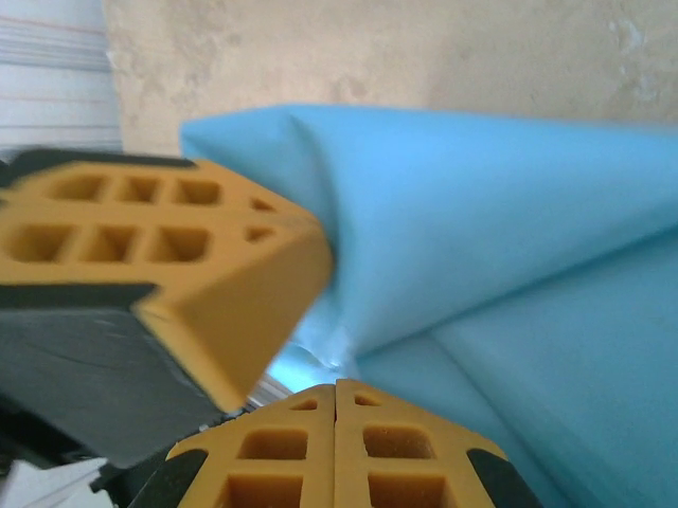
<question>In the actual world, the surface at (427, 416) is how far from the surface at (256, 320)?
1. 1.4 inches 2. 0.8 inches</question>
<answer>1</answer>
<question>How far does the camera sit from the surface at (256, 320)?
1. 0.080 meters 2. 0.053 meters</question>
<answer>1</answer>
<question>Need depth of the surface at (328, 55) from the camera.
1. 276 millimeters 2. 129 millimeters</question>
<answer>1</answer>
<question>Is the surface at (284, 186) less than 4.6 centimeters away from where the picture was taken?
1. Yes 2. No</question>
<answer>2</answer>
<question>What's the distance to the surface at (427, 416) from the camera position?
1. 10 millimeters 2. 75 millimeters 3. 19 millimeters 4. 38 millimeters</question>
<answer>2</answer>
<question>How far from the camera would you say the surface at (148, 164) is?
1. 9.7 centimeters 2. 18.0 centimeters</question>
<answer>1</answer>
